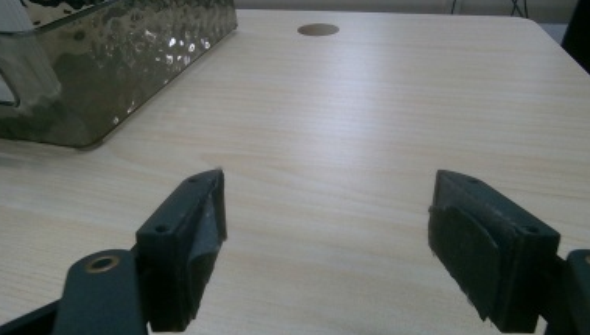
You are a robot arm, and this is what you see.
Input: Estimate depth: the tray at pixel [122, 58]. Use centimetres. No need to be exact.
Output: Somewhere near 28 centimetres.
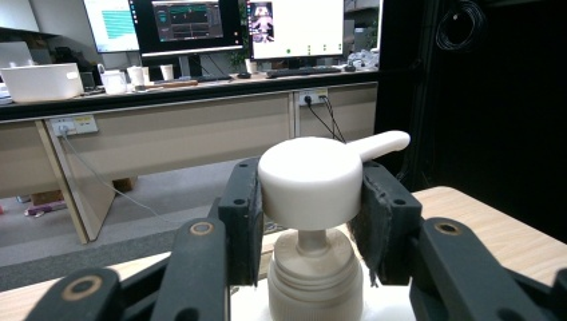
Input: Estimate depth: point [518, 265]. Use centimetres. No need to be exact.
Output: Somewhere near 39 centimetres.
